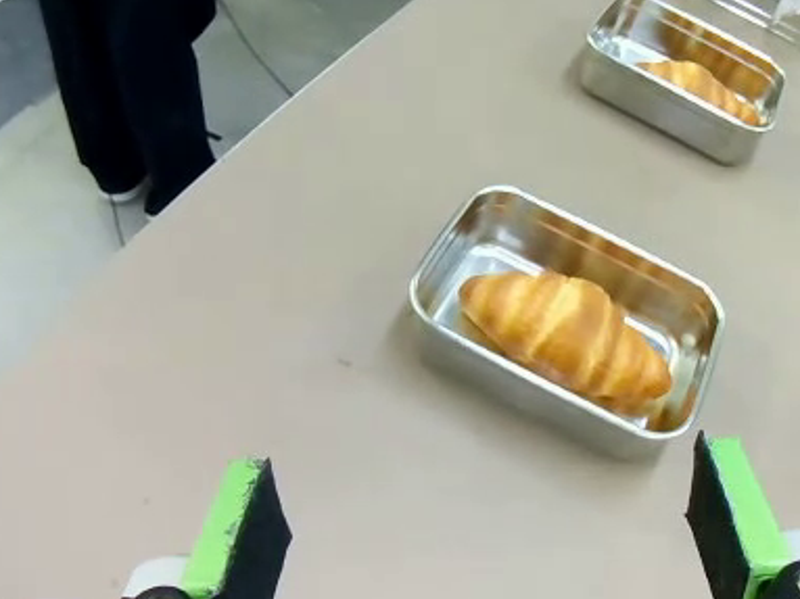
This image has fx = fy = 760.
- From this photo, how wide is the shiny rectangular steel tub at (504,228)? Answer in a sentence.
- Width-wise, the shiny rectangular steel tub at (504,228) comes in at 126 millimeters.
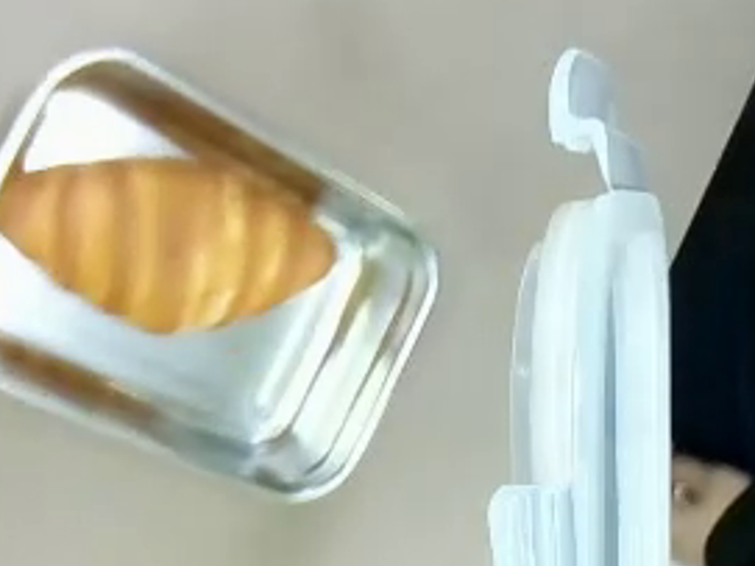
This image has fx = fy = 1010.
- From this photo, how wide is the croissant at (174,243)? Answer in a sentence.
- Width-wise, the croissant at (174,243) comes in at 68 millimeters.
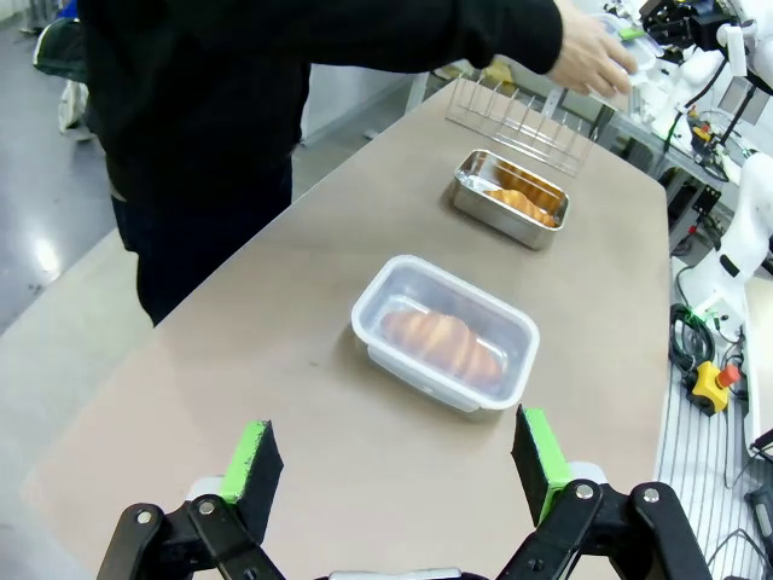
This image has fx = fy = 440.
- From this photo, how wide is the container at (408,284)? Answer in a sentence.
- Width-wise, the container at (408,284) comes in at 129 millimeters.
